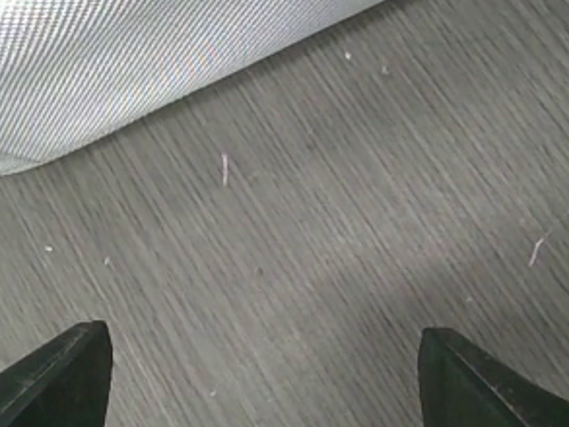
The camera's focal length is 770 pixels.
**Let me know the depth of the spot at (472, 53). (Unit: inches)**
8.5 in

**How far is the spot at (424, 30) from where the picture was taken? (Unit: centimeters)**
22.0 cm

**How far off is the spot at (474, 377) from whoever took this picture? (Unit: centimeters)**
11.3 cm

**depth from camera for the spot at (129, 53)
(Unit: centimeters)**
19.6 cm

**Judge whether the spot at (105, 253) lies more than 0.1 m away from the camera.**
yes

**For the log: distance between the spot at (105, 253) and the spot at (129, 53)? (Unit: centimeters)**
8.1 cm

